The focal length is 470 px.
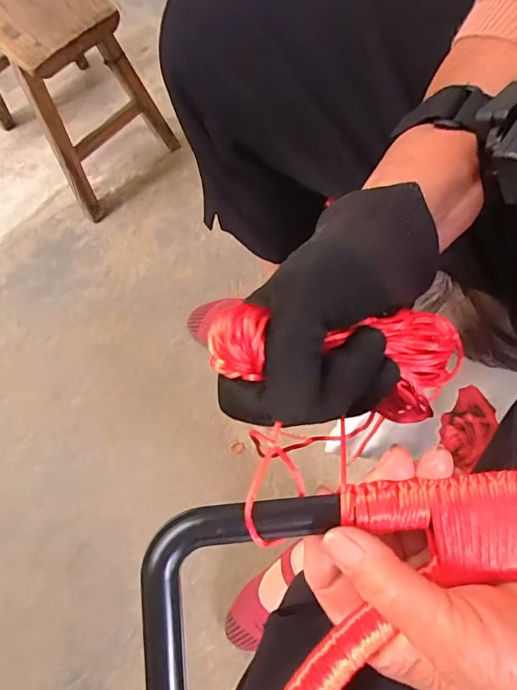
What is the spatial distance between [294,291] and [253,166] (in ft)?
0.81

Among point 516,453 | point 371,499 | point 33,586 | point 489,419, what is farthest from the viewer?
point 33,586

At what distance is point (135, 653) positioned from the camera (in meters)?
0.66

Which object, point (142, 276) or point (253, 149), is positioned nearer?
point (253, 149)

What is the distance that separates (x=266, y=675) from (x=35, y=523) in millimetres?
572

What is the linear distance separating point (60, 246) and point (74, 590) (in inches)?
21.83

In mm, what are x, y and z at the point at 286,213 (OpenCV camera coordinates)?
(29, -134, 490)

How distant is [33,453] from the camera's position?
731 mm

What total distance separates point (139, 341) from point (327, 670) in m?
0.67

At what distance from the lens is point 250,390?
0.708 feet

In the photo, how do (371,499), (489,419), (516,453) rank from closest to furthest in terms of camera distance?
(371,499)
(516,453)
(489,419)

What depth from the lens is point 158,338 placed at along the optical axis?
2.631 feet

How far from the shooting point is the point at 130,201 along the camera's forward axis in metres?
0.84

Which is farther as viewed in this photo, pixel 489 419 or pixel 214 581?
pixel 214 581

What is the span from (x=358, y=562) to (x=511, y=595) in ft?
0.21

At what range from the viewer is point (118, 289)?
0.81 m

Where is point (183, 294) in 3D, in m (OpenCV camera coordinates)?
(-0.130, -0.085, 0.809)

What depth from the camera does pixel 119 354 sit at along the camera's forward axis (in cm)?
79.3

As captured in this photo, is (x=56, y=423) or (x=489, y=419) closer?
(x=489, y=419)

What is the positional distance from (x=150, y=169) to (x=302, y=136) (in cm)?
52.4

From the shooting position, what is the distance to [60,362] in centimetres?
78.3

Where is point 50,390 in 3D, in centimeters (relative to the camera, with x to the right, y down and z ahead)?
(-34.3, 7.6, 77.1)

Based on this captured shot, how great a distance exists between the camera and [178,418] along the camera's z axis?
29.58 inches
